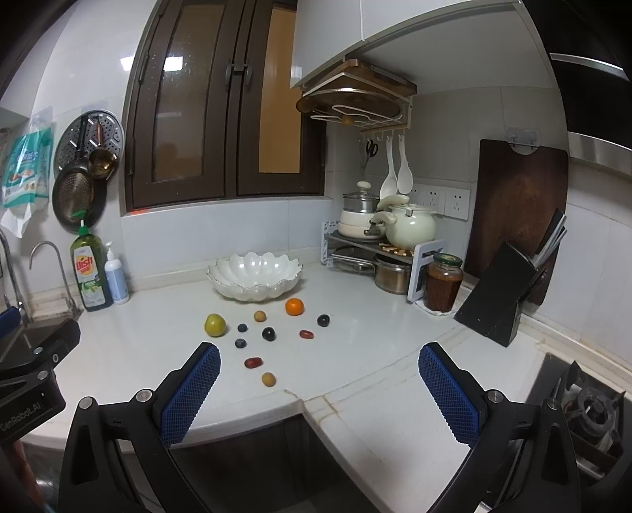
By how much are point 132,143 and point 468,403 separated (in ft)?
3.07

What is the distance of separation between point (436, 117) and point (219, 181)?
764 millimetres

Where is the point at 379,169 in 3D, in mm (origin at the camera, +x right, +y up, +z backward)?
(205, 348, -762)

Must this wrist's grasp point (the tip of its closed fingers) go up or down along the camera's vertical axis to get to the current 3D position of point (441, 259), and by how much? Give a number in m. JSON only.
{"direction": "up", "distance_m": 0.065}

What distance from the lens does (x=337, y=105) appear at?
0.54 metres

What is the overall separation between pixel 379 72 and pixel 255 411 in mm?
764

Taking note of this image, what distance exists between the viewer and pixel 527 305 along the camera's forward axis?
0.47 m

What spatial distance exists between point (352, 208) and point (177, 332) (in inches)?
24.95

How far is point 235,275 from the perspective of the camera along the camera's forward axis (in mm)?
757

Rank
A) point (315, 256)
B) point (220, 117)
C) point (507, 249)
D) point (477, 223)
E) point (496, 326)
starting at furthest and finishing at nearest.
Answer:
point (315, 256) > point (220, 117) > point (477, 223) > point (496, 326) > point (507, 249)

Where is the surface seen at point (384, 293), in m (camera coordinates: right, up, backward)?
(0.197, -0.069, -0.714)

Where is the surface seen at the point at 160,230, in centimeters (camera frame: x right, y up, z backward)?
(-50.5, 12.8, -64.5)

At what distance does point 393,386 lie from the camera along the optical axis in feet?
1.19

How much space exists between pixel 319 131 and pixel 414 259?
0.65 meters

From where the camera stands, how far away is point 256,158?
0.79 meters

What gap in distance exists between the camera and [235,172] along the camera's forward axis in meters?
0.77

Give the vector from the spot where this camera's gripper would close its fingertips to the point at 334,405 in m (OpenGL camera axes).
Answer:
(0.022, -0.167, -0.198)

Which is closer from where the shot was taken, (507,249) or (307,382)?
(307,382)

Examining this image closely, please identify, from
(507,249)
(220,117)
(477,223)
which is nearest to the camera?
(507,249)

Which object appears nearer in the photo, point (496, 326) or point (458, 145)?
point (496, 326)

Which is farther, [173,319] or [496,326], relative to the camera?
[173,319]

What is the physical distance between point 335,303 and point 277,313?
162 mm

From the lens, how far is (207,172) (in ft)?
2.37

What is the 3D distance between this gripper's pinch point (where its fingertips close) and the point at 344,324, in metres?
0.43

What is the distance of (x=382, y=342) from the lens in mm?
482

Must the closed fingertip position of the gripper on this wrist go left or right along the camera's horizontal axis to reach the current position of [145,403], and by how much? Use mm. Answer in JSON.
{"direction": "left", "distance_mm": 61}

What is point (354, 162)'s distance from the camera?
0.91 m
